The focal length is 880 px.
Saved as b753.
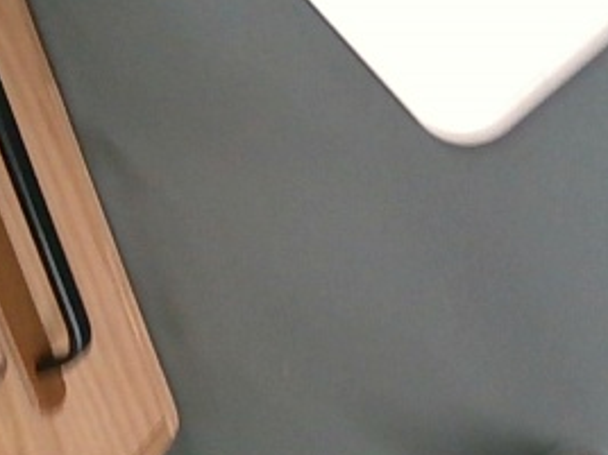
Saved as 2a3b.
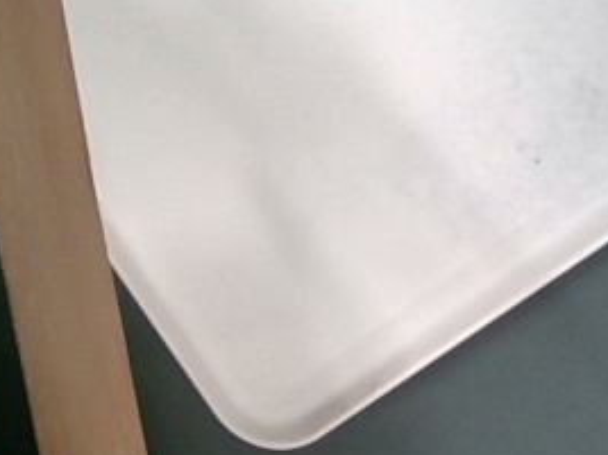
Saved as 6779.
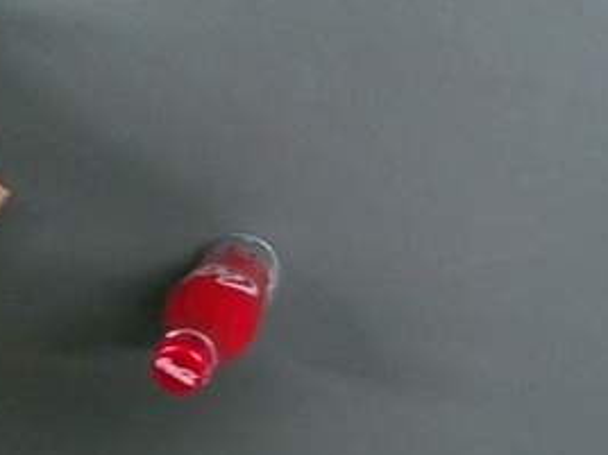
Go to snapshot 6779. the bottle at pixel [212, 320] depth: 46 centimeters
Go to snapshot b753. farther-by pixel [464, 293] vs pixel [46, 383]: 8 centimeters
